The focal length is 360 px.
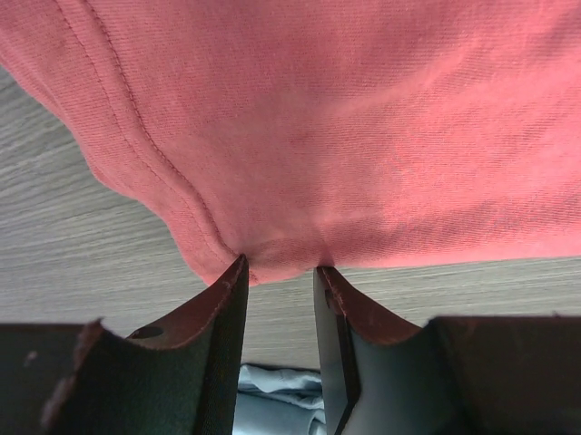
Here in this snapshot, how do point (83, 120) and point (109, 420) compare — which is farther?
point (83, 120)

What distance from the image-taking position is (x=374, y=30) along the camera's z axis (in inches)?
3.02

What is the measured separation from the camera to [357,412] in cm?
6.7

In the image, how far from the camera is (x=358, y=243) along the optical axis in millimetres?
131

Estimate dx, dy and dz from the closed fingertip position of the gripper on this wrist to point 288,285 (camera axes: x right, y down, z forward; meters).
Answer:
(0.002, 0.013, 0.019)

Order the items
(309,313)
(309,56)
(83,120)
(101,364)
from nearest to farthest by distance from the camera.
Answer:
(101,364) < (309,56) < (83,120) < (309,313)

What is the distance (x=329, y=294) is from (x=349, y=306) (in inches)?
0.47

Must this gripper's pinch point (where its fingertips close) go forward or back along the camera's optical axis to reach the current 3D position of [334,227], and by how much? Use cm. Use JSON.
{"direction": "back", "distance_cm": 2.2}

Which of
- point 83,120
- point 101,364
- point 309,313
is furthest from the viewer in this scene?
point 309,313

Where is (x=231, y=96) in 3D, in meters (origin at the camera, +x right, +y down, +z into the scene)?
(-0.016, -0.032, 0.093)

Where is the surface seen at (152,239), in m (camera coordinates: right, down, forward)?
(-0.060, 0.009, 0.153)

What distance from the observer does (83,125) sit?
104 mm

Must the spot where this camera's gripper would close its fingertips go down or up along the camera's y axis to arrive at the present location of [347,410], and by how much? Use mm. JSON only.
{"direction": "down", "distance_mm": 20}

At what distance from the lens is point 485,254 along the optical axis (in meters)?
0.12

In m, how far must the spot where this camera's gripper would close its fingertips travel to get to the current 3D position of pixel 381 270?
0.04

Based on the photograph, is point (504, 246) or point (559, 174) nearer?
point (559, 174)

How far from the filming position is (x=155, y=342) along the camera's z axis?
0.132ft

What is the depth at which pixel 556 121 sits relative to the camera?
0.09 m

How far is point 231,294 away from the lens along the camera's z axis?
0.10 meters

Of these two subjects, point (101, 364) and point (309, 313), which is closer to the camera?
point (101, 364)

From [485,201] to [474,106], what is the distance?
0.112 feet

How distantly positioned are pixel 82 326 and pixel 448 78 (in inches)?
3.40

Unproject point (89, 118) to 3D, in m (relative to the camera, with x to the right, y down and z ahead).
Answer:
(-0.059, -0.029, 0.103)

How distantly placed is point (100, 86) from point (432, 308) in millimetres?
160

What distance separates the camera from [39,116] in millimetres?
108

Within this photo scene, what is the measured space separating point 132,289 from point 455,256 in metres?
0.16

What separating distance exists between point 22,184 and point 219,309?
0.339 feet
